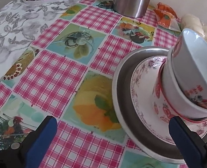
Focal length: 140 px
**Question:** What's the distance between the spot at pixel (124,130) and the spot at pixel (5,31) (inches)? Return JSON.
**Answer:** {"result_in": 17.3}

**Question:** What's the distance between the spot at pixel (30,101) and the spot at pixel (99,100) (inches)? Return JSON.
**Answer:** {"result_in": 5.4}

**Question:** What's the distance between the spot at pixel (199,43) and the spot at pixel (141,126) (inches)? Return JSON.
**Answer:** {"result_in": 5.9}

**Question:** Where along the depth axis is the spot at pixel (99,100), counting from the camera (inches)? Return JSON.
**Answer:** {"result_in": 10.1}

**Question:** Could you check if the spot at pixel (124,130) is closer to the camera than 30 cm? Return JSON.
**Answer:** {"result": true}

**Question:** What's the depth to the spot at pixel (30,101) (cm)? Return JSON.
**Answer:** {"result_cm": 23.7}

